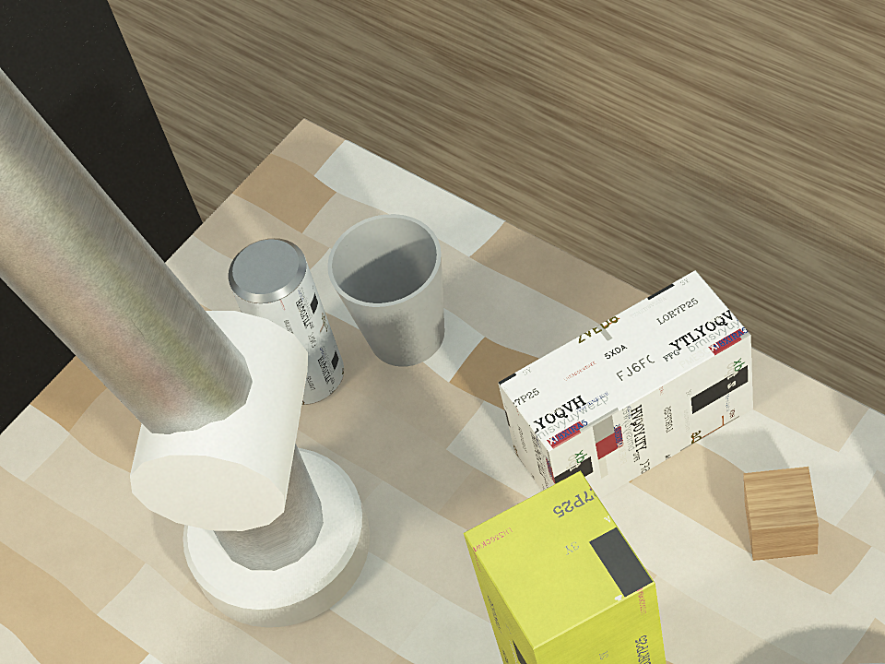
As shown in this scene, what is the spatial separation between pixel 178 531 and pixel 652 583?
0.422 metres

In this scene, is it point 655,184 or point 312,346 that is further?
point 655,184

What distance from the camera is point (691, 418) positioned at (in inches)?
47.57

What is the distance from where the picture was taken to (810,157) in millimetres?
2306

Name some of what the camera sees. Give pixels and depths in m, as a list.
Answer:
- box (631, 389): 1.160 m
- cup (388, 275): 1.311 m

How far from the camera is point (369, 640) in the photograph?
119.1cm

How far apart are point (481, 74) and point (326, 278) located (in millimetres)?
1159

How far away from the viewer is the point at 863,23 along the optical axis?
2.418 m

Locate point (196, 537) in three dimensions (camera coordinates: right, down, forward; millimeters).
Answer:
(-163, 136, 1214)

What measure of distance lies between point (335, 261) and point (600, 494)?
0.794ft

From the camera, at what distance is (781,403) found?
1243 mm

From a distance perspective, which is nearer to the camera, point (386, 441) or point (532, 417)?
point (532, 417)

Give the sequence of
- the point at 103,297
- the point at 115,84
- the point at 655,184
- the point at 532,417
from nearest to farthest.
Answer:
the point at 103,297, the point at 532,417, the point at 115,84, the point at 655,184

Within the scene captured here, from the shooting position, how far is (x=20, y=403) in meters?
1.713

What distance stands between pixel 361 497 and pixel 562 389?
0.174 meters

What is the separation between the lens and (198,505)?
1.092 meters

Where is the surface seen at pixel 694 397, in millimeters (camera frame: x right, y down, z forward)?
(164, 42, 1190)

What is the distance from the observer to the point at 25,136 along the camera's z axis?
889mm
